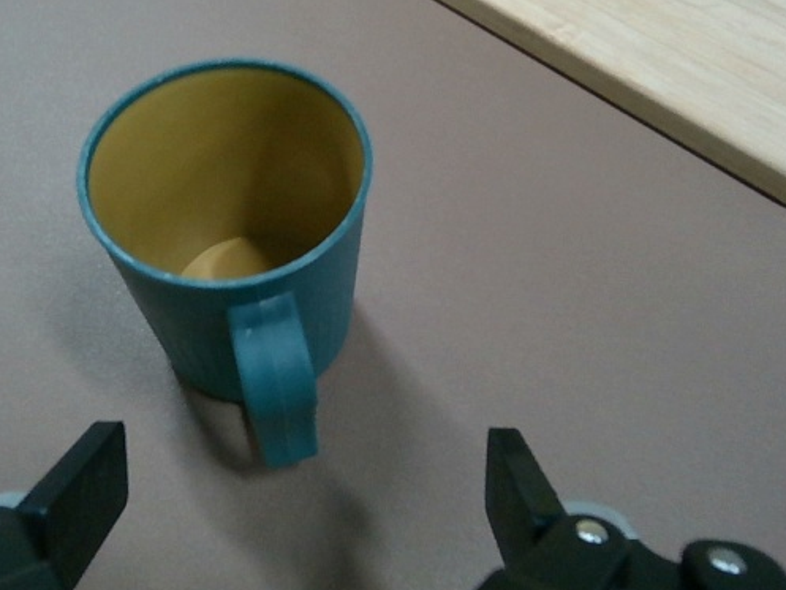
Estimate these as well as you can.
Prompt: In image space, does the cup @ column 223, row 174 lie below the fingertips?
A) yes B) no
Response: B) no

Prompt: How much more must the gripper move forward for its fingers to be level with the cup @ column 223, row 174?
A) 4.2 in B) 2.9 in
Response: B) 2.9 in

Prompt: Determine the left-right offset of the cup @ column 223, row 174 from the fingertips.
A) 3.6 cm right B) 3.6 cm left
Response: B) 3.6 cm left

